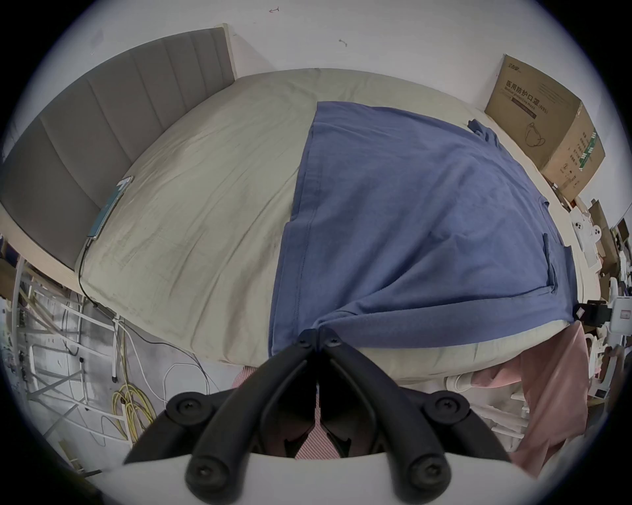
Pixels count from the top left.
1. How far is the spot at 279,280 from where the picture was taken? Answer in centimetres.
16.5 cm
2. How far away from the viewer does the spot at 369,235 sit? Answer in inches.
7.2 in
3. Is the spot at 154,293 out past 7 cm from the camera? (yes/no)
Yes
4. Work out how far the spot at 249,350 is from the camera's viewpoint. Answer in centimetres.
14.3 cm
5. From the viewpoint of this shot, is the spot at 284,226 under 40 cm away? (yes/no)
Yes
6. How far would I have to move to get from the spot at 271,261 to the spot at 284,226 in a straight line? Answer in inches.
1.6 in
